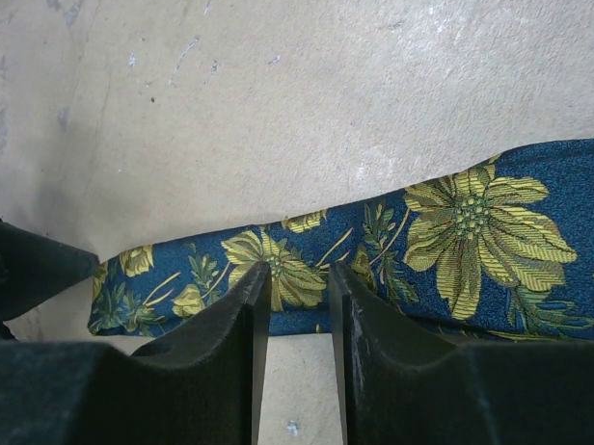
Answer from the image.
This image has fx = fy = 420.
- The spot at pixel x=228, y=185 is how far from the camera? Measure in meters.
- 0.192 m
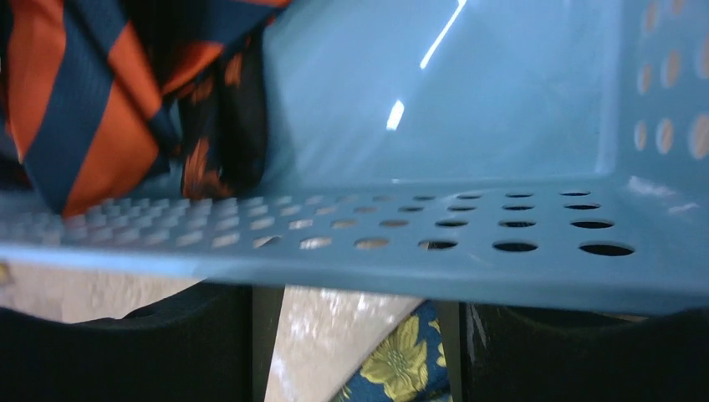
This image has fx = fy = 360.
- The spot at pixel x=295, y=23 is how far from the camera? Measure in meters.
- 0.164 m
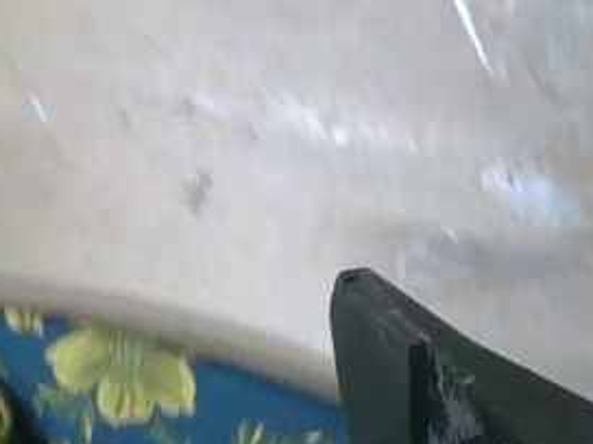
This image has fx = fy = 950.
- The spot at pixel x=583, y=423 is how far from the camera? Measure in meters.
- 0.091 m
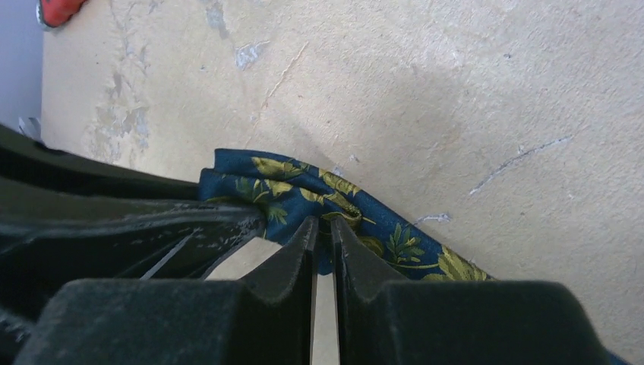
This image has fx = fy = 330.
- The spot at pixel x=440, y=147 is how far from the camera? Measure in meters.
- 0.127 m
